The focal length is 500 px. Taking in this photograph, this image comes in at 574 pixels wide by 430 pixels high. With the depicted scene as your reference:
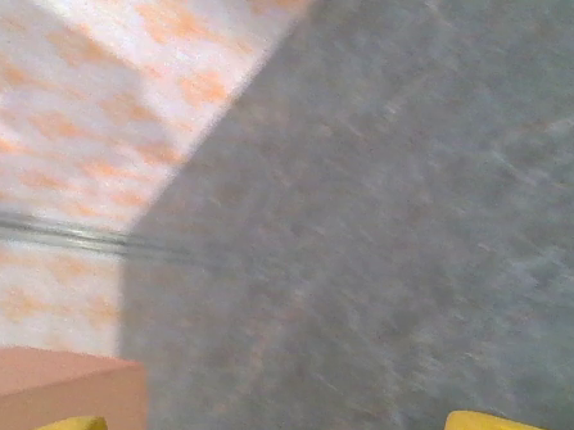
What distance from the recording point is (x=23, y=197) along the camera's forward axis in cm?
72.4

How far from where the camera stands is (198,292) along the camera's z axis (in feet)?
1.75

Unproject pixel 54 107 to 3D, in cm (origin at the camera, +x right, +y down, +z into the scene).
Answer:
(-25.1, -11.6, 53.9)

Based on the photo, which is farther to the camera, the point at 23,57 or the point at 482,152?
the point at 23,57

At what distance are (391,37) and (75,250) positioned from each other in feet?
2.22

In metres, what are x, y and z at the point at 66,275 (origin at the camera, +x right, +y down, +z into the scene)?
(-0.364, 0.100, 0.809)

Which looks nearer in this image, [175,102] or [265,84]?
[265,84]

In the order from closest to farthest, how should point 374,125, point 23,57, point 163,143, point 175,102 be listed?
point 374,125
point 23,57
point 175,102
point 163,143

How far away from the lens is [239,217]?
18.71 inches

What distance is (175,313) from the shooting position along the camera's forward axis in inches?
22.91

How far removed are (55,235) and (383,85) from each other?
2.162ft

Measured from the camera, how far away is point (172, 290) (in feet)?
1.99

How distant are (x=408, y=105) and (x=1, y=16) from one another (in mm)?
353

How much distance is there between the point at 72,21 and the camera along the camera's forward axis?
0.43 meters

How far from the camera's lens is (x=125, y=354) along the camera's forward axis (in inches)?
29.20

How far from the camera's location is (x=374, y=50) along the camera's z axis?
34.2 centimetres

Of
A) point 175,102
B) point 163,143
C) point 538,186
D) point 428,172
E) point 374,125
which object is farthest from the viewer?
point 163,143

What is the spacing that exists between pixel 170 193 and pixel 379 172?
0.43 m

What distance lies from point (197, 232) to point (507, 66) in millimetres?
392

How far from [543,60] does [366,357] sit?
0.18 m

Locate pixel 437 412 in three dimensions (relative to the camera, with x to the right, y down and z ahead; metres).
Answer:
(0.074, 0.097, 0.242)

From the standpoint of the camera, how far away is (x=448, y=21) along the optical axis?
288mm
